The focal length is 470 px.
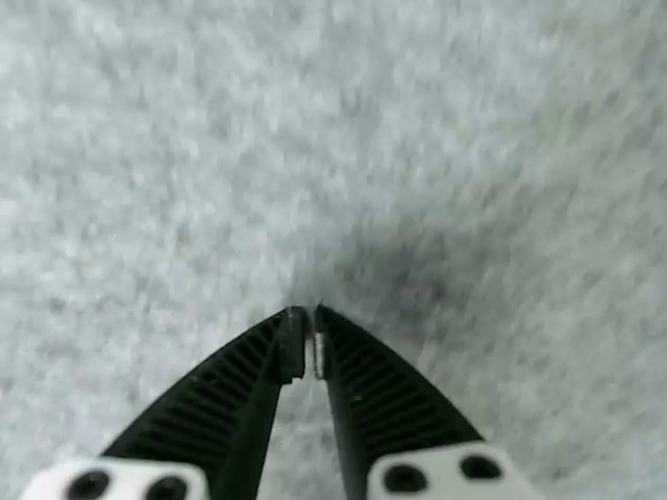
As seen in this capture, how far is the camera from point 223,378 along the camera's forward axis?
98 millimetres

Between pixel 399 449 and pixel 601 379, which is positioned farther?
pixel 601 379

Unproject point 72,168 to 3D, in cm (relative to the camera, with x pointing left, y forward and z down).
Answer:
(6.7, 12.8, -2.0)

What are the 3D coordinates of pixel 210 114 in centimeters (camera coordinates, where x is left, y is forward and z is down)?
(2.8, 12.1, -3.3)

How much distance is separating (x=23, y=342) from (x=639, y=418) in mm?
193

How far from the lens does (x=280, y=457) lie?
155 mm

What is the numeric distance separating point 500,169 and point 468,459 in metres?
0.077

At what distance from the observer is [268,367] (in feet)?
0.348

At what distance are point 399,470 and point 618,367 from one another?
100 millimetres

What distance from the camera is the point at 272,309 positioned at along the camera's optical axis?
143 mm

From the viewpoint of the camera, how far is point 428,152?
4.91 inches

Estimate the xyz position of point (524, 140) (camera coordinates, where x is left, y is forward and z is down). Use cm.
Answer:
(-5.2, 12.3, -2.7)

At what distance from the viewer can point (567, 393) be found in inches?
5.67

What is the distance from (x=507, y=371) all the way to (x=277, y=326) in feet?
0.242

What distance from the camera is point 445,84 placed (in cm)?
11.8

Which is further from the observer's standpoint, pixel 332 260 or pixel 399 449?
pixel 332 260

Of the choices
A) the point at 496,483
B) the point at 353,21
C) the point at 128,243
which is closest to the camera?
the point at 496,483

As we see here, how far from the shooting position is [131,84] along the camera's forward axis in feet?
0.389

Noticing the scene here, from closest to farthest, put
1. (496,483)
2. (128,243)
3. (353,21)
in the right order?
(496,483) → (353,21) → (128,243)

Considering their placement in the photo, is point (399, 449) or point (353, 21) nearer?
point (399, 449)

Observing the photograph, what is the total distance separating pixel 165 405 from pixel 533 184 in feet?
0.343

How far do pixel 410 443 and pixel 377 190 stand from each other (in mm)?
68

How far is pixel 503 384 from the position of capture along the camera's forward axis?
145 millimetres
